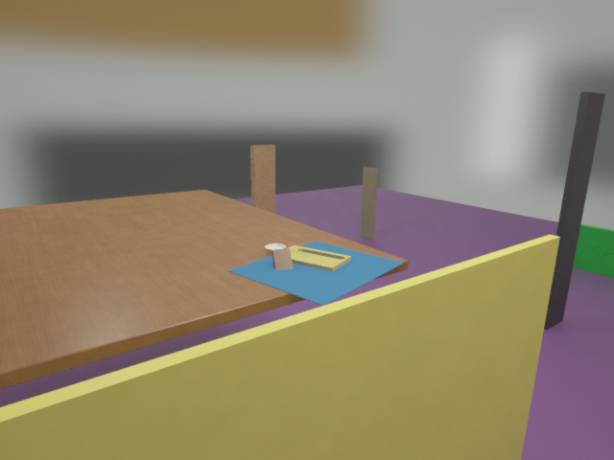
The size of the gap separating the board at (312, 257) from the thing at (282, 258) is 0.9 centimeters.
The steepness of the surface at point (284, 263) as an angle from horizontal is 48°.
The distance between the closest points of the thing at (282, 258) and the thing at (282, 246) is 9.7 centimeters.
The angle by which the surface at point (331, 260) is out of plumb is 87°.
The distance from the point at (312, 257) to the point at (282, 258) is 9.4 centimeters.
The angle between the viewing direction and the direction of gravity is 75°.
